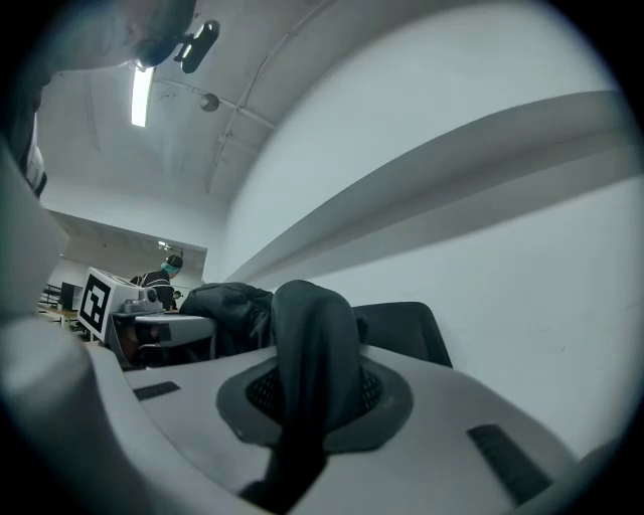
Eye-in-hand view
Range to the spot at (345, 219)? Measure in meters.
Somewhere near 0.485 m.
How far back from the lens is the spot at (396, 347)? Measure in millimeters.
Around 276 mm.
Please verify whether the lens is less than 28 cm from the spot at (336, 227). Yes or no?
No
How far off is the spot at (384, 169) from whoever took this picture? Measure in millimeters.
Estimated at 287 mm.
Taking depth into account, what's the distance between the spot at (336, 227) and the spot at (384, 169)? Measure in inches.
approx 10.7 in
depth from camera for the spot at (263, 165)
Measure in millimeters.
1039 mm from the camera.
